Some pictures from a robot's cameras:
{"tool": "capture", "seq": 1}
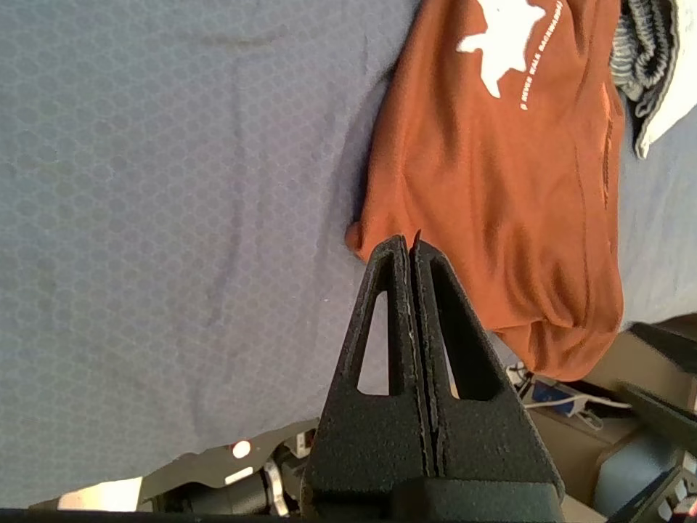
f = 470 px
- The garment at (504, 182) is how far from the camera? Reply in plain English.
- The garment at (504, 182) appears at a camera distance of 30.8 cm.
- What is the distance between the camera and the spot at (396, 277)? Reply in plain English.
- The depth of the spot at (396, 277) is 10.6 cm.
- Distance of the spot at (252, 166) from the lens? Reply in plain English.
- The z-distance from the camera to the spot at (252, 166) is 24.9 cm.
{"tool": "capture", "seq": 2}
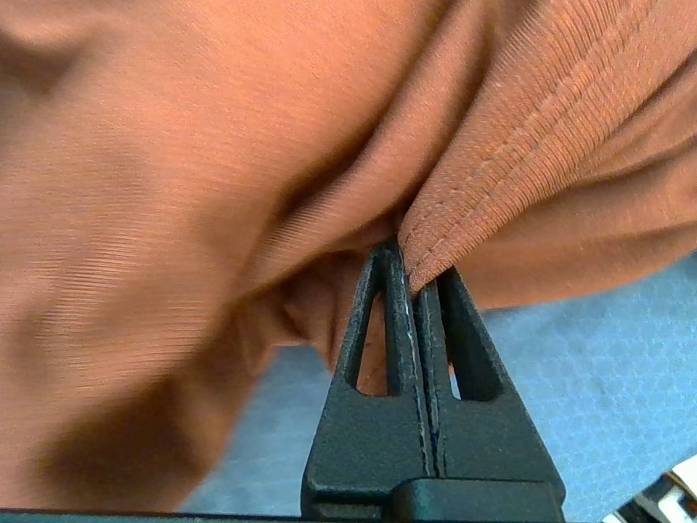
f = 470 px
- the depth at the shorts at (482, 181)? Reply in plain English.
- The camera is separated from the shorts at (482, 181) by 9.7 cm.
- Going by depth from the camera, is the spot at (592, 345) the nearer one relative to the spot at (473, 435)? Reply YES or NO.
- NO
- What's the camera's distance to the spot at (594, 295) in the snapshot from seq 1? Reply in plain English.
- The photo places the spot at (594, 295) in the snapshot from seq 1 at a depth of 35.4 cm.
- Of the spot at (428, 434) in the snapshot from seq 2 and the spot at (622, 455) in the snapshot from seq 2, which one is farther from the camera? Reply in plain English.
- Given the spot at (622, 455) in the snapshot from seq 2 and the spot at (428, 434) in the snapshot from seq 2, the farther one from the lens is the spot at (622, 455) in the snapshot from seq 2.
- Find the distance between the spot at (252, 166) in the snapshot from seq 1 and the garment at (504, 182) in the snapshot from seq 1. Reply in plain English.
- The garment at (504, 182) in the snapshot from seq 1 lies at a distance from the spot at (252, 166) in the snapshot from seq 1 of about 16.4 cm.
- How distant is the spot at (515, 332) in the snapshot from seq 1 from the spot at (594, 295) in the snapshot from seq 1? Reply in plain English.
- Measured point to point, the spot at (594, 295) in the snapshot from seq 1 and the spot at (515, 332) in the snapshot from seq 1 are 6.6 cm apart.
